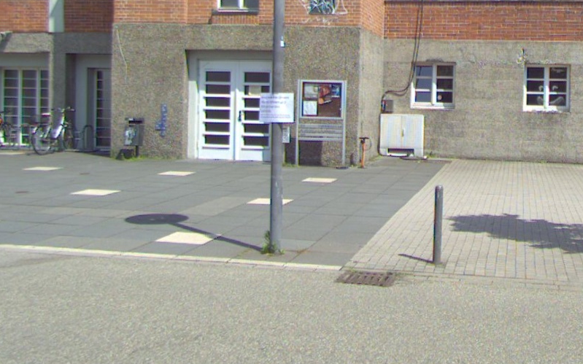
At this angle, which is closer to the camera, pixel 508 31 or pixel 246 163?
pixel 246 163

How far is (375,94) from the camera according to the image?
18.7 meters

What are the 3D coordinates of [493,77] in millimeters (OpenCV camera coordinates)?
(5237, -2580, 17996)

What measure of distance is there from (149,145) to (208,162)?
239 cm

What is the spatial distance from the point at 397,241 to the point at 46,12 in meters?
15.6

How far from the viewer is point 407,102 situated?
18911 mm

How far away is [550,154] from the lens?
1773 cm

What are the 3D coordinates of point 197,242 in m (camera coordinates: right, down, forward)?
(-1.00, 0.63, 8.23)

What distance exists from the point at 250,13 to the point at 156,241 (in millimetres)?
9526

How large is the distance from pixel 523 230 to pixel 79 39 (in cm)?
1518

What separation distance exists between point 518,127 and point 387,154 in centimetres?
349

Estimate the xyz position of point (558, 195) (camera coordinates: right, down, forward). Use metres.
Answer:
(4.40, 0.24, 11.40)

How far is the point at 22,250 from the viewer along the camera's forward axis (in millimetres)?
7948

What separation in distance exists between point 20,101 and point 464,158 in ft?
43.3

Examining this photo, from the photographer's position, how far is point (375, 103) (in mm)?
18646

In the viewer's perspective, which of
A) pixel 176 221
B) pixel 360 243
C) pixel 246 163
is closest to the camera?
pixel 360 243

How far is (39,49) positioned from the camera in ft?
70.3

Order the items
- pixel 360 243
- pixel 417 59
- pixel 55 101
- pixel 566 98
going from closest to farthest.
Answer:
1. pixel 360 243
2. pixel 566 98
3. pixel 417 59
4. pixel 55 101

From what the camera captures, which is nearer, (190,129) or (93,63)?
(190,129)

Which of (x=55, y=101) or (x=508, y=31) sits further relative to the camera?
(x=55, y=101)

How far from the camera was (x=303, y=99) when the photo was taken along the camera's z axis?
15987 millimetres

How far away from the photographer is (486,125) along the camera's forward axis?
59.6 feet

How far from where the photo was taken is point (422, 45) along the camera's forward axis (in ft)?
60.4
